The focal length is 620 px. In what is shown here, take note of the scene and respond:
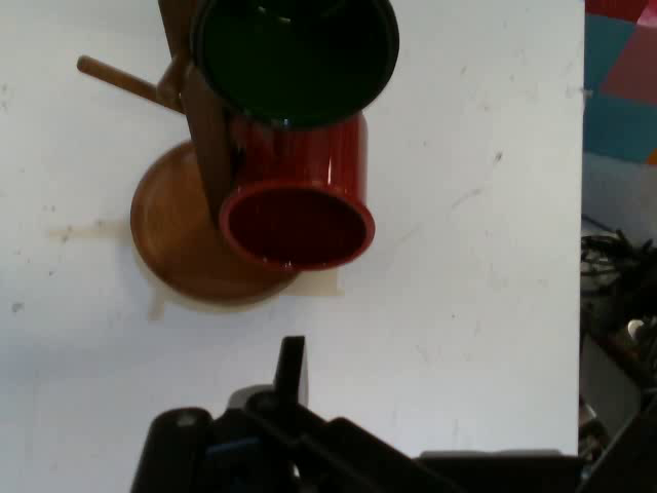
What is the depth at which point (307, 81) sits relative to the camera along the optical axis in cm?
31.3

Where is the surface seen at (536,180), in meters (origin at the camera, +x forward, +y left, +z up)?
(0.516, -0.171, 0.054)

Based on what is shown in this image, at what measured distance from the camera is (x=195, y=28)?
0.856 feet

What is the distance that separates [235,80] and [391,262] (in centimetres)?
22.7

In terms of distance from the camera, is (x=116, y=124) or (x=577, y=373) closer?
(x=577, y=373)

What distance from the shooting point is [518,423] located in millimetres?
427

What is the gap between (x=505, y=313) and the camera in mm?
463

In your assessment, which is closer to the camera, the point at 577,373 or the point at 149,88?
the point at 149,88

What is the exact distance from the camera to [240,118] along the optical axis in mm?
353

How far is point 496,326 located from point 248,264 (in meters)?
0.189

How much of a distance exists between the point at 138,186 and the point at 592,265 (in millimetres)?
775

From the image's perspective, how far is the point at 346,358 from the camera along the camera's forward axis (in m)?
0.446

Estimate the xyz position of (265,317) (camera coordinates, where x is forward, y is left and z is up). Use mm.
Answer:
(460, 47, -54)

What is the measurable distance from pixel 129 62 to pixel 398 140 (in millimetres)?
255

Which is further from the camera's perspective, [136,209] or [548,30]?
[548,30]

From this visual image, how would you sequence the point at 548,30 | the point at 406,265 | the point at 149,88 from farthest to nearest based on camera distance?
1. the point at 548,30
2. the point at 406,265
3. the point at 149,88

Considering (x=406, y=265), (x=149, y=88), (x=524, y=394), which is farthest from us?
(x=406, y=265)

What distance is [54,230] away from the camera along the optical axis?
0.492 metres

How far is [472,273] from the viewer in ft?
1.565

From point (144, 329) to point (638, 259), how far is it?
2.763 ft

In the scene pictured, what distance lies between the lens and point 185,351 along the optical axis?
17.65 inches

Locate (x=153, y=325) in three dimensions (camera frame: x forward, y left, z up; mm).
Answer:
(457, 129, -58)

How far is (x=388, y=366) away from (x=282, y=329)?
8.1 centimetres
